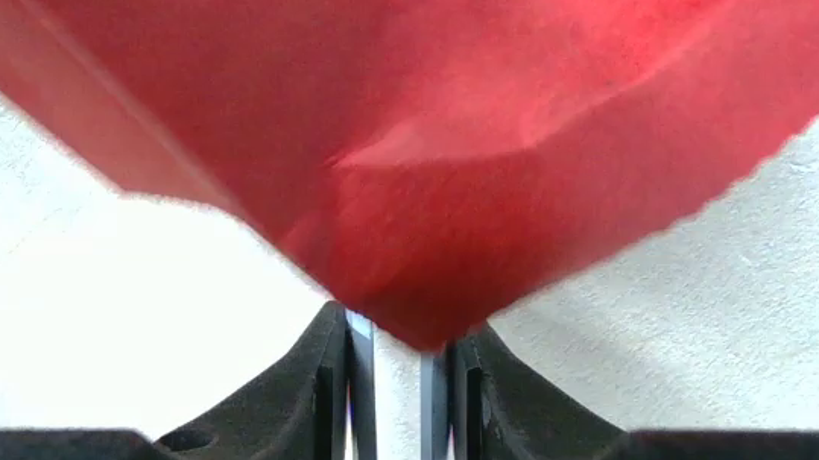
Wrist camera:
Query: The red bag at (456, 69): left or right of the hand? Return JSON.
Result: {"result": "right"}
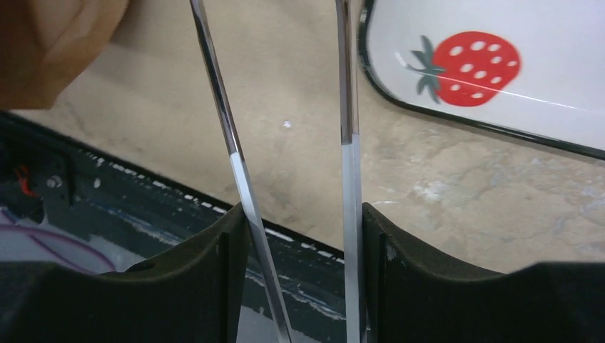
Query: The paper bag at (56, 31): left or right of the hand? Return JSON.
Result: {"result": "left"}
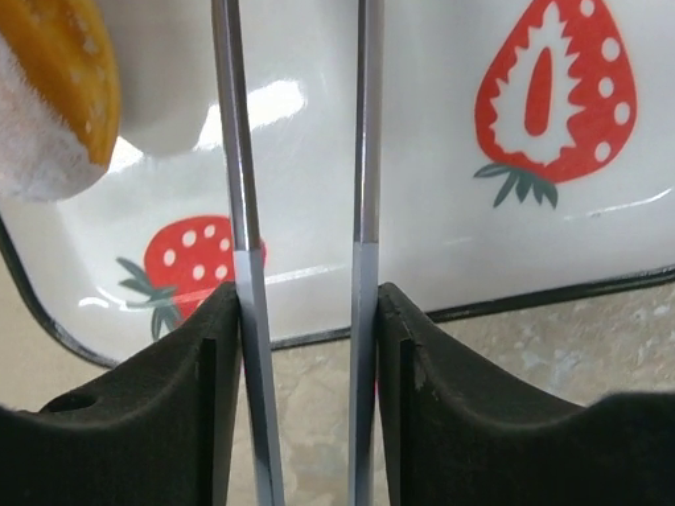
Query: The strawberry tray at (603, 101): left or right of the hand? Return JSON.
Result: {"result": "right"}
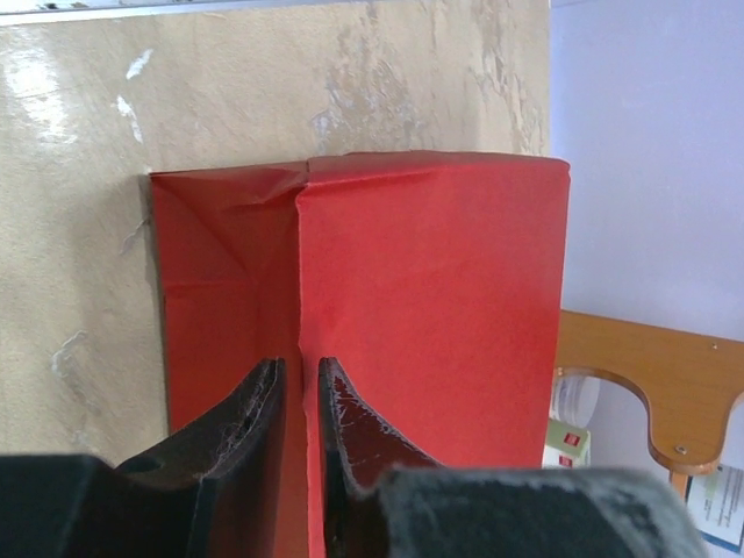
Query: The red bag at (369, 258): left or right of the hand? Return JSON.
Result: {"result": "right"}
